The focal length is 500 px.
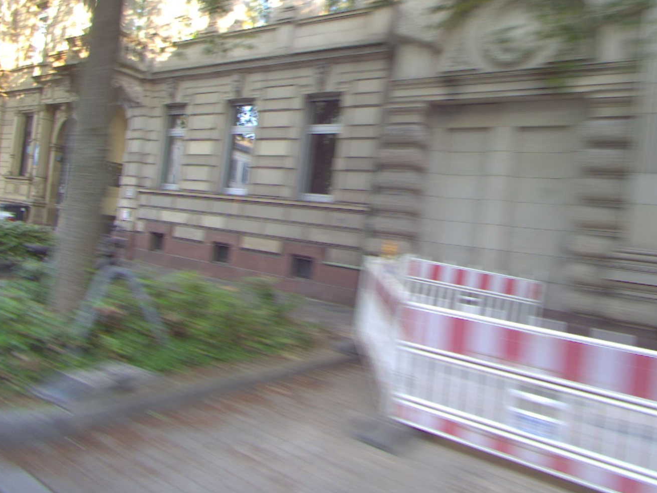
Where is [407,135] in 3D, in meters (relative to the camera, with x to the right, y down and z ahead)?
(1.41, -1.89, 8.71)

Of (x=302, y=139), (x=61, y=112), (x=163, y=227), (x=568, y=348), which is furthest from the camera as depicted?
(x=61, y=112)

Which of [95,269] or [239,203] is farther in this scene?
[239,203]

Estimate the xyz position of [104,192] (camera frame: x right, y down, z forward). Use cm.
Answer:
(-191, -45, 456)

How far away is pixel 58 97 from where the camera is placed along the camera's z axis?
55.5ft

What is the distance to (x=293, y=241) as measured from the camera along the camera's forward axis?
34.6ft

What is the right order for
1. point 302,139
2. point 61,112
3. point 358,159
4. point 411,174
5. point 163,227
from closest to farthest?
point 411,174, point 358,159, point 302,139, point 163,227, point 61,112

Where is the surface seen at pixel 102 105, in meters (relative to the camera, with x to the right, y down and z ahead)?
(-1.88, -1.14, 4.44)

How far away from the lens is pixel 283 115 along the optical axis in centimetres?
1092

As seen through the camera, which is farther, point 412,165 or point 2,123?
point 2,123

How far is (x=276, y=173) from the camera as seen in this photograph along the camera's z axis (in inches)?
430

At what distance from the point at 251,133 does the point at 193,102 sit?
2248 millimetres

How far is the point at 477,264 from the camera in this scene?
821 cm

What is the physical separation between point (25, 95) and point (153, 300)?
17150 millimetres

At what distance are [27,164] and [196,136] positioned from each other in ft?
35.0

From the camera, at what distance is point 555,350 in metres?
6.89

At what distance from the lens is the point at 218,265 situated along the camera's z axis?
1191 centimetres

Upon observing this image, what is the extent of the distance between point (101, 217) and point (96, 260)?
1.18ft

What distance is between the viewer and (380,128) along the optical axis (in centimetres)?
932

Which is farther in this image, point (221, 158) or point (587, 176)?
point (221, 158)

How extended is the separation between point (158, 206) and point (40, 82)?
289 inches

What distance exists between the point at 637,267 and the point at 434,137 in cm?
408

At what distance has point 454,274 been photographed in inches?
310
